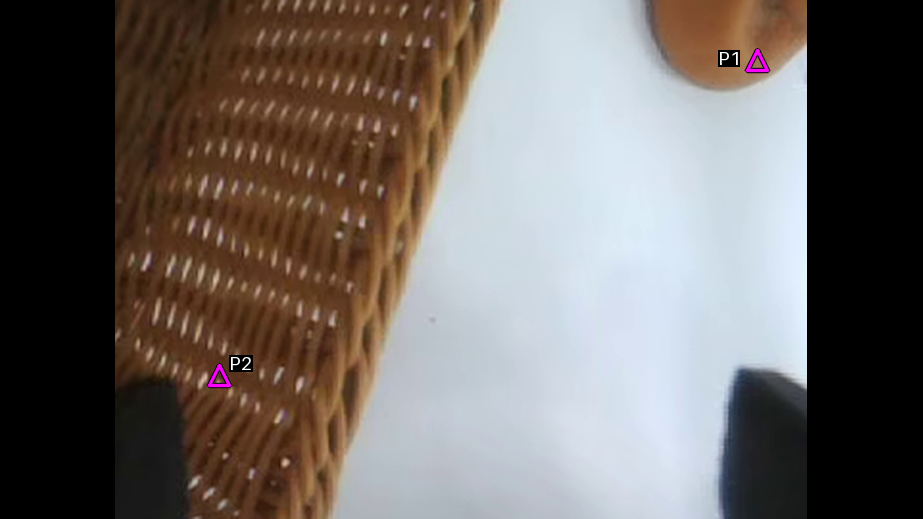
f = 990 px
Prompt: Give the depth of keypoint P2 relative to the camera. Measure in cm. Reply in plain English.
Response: Maybe 25cm.

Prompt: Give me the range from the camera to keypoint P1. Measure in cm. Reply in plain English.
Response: About 42cm.

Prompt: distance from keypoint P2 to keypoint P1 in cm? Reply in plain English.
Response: roughly 28cm

